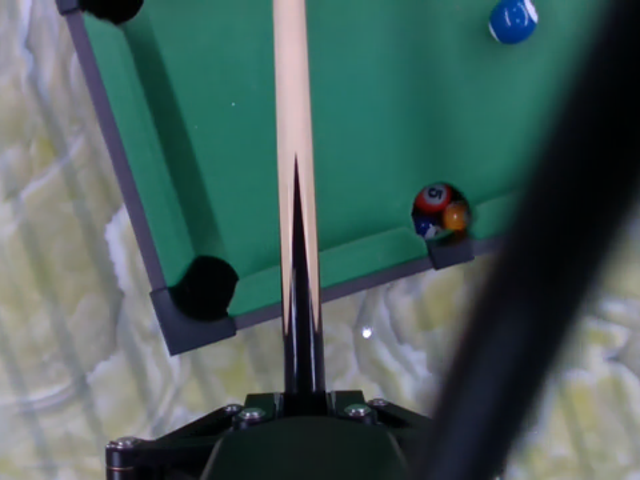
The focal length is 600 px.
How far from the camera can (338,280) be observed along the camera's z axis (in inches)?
13.59

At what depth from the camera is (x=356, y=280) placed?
346 mm

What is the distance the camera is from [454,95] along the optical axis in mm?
359

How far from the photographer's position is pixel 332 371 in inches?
16.65

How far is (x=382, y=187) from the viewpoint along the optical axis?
36.1cm

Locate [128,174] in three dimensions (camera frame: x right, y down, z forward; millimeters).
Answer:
(-106, -37, 334)

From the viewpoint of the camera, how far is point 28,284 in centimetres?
40.8

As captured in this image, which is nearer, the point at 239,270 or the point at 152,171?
the point at 152,171

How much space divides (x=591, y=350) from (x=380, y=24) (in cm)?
26.8

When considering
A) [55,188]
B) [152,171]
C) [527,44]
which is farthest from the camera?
[55,188]

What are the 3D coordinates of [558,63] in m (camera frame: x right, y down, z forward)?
(0.140, -0.104, 0.360)

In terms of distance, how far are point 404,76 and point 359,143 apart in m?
0.047

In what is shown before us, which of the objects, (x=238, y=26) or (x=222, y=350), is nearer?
(x=238, y=26)

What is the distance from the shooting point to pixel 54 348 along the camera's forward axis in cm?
41.2

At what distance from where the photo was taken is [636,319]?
0.430 metres

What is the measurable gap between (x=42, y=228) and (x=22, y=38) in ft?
0.412

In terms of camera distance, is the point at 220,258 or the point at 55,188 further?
the point at 55,188

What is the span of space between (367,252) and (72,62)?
23.4cm

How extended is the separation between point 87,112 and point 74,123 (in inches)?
0.45

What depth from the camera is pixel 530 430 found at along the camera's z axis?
432mm

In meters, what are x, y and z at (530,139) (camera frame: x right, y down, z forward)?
(0.125, -0.060, 0.363)

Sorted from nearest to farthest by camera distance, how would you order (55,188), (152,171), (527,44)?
1. (152,171)
2. (527,44)
3. (55,188)

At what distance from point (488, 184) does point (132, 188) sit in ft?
0.680
